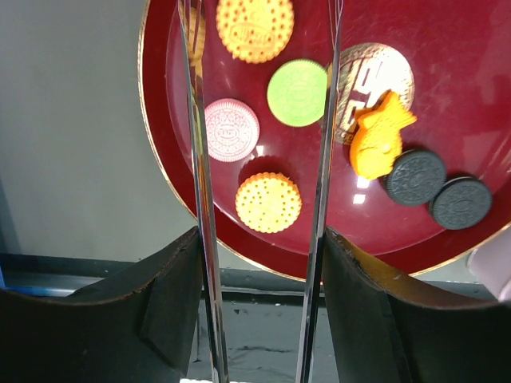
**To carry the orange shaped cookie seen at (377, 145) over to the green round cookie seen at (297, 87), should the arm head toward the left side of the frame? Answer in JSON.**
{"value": "yes"}

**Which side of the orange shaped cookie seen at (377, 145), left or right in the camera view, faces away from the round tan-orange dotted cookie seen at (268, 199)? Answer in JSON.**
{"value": "right"}

